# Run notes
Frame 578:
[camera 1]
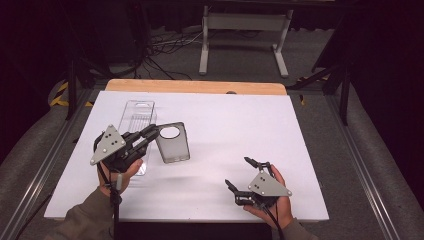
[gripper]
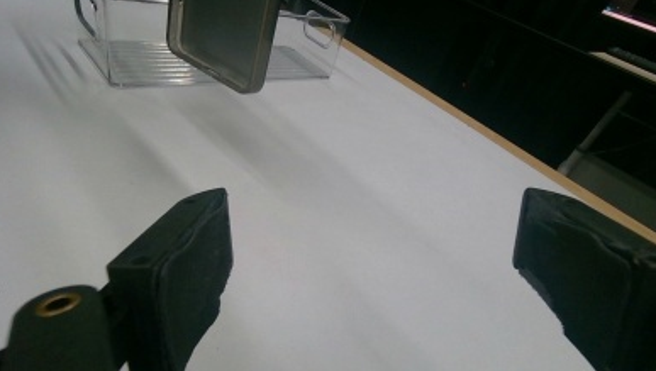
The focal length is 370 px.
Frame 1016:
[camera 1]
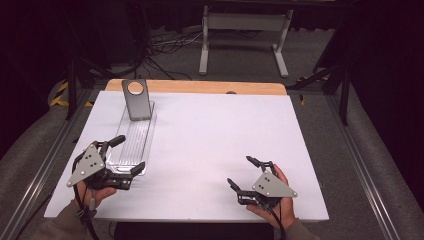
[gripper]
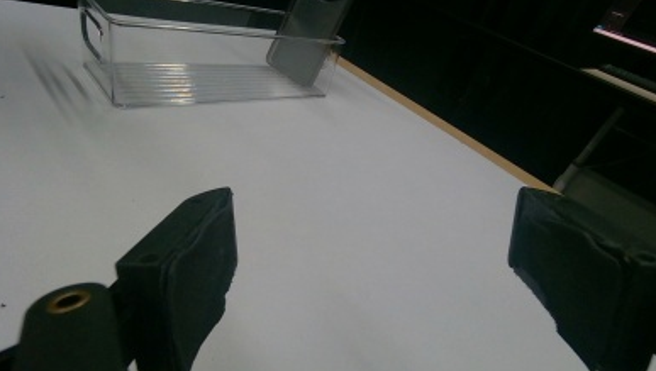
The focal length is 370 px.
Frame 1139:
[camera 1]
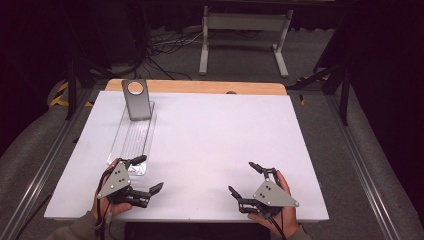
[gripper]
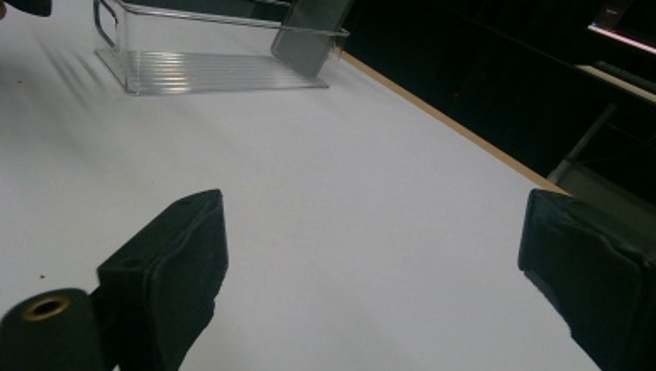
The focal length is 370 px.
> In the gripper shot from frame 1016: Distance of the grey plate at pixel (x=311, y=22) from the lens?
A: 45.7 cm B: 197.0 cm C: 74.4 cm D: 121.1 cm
A: 45.7 cm
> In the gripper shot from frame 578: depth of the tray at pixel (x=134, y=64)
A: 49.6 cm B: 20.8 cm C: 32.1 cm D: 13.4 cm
C: 32.1 cm
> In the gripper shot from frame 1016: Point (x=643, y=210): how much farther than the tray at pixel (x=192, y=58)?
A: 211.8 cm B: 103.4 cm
B: 103.4 cm
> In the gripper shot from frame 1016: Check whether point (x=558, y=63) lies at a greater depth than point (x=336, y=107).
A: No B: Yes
B: Yes
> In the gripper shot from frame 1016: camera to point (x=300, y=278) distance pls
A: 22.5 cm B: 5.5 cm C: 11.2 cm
A: 22.5 cm
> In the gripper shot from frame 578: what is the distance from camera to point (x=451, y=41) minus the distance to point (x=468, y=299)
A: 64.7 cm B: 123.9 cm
B: 123.9 cm
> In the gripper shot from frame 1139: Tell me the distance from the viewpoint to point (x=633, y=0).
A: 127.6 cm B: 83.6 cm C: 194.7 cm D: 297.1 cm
A: 127.6 cm
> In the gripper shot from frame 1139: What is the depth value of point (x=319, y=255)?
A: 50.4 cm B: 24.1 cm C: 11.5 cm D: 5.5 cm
B: 24.1 cm
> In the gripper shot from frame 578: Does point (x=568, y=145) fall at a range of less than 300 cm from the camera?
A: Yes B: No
A: Yes
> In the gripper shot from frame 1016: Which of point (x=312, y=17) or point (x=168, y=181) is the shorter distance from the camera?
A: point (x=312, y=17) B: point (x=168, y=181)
B: point (x=168, y=181)
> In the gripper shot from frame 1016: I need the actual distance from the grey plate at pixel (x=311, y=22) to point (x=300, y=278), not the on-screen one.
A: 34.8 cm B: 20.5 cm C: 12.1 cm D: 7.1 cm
A: 34.8 cm
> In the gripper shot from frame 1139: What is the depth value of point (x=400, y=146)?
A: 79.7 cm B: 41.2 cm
B: 41.2 cm
